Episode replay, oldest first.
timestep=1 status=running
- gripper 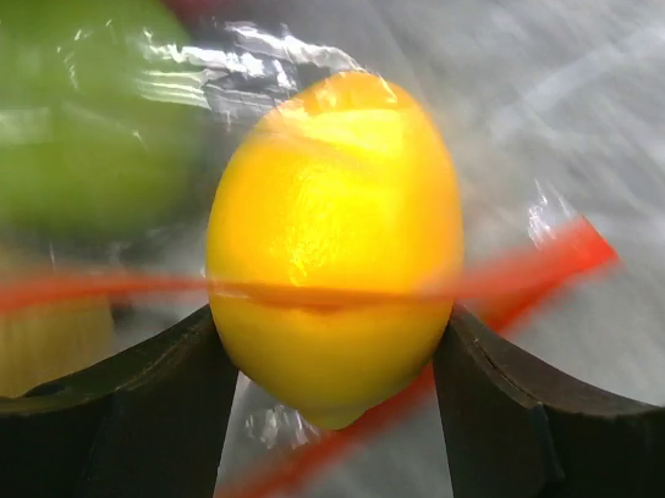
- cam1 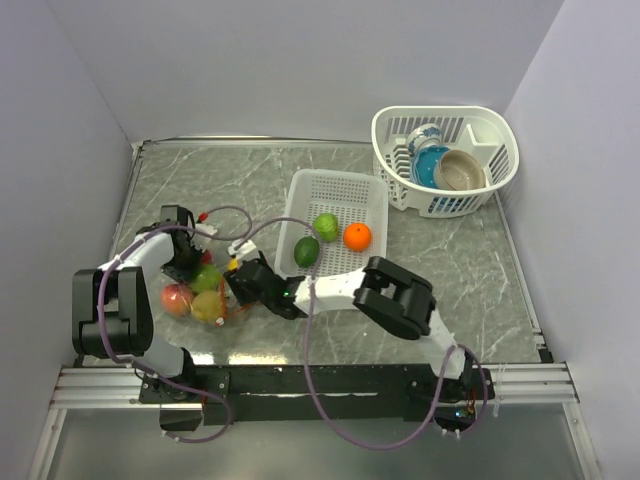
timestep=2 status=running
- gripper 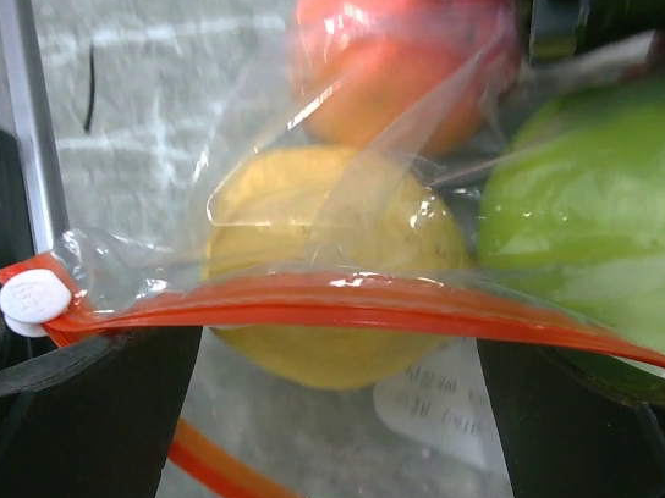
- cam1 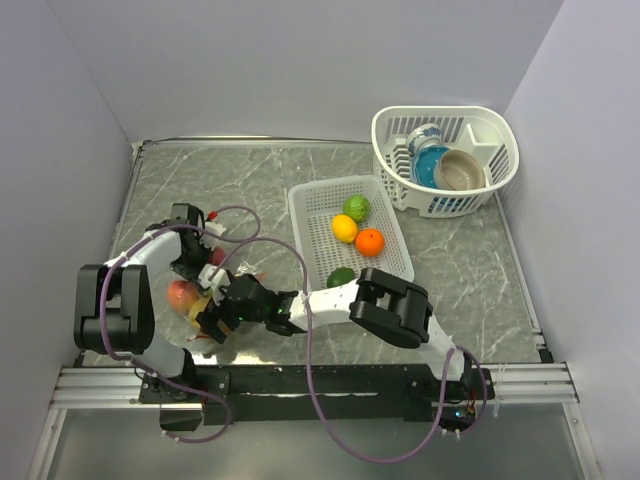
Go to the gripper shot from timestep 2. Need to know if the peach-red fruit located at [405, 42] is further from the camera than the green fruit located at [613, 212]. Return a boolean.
true
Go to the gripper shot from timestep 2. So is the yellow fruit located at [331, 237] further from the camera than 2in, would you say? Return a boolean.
true
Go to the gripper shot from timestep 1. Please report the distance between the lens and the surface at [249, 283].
4.2in
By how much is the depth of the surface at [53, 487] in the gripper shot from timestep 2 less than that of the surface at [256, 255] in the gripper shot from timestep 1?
1.0in
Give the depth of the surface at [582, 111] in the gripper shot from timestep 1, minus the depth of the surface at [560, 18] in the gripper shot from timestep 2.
2.8in
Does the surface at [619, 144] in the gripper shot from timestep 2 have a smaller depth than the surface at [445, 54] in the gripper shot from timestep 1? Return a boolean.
true
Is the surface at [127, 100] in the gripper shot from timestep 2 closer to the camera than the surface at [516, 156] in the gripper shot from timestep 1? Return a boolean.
false
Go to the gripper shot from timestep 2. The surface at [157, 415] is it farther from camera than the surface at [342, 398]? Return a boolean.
false
